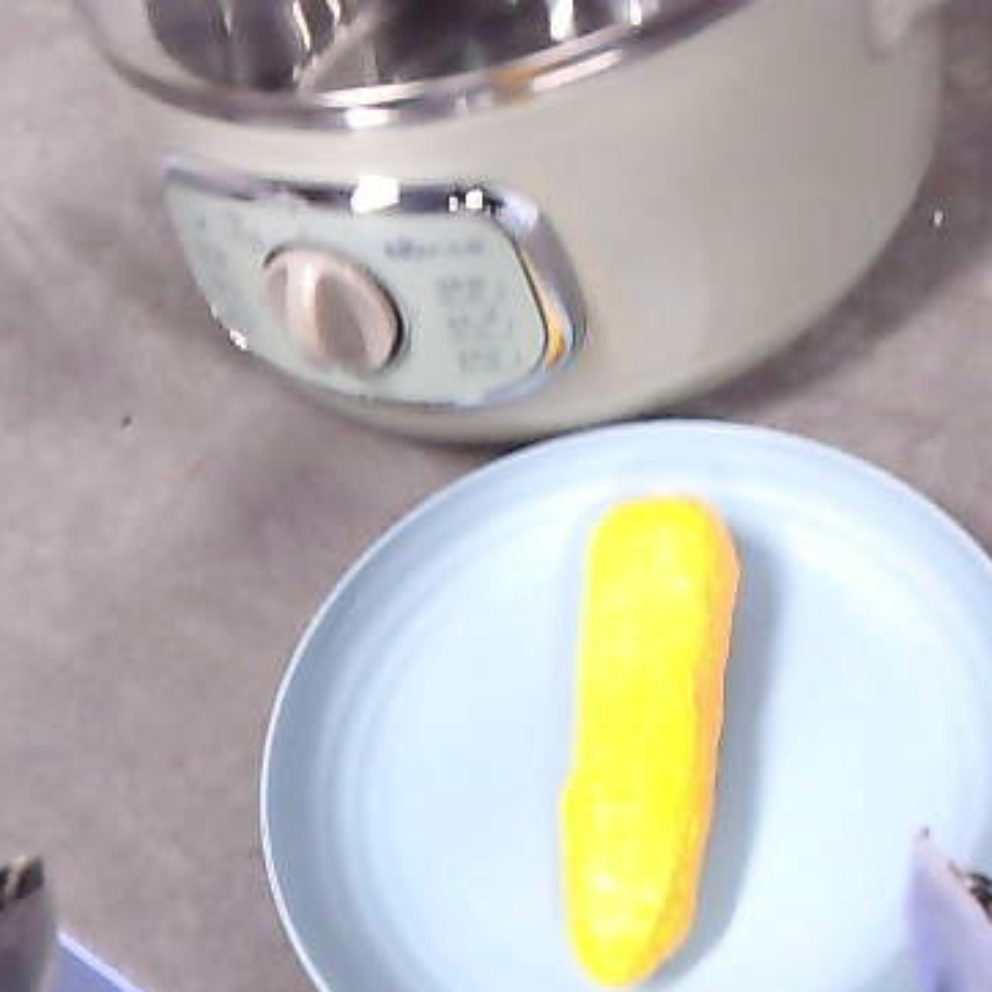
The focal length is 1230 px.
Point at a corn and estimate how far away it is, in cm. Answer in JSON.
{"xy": [659, 724], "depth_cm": 30.0}
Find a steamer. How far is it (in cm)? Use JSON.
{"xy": [744, 193], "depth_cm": 31.4}
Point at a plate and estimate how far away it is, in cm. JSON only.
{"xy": [881, 713], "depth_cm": 32.0}
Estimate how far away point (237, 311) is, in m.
0.354
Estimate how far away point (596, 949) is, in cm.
28.4
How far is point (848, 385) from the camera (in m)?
0.381
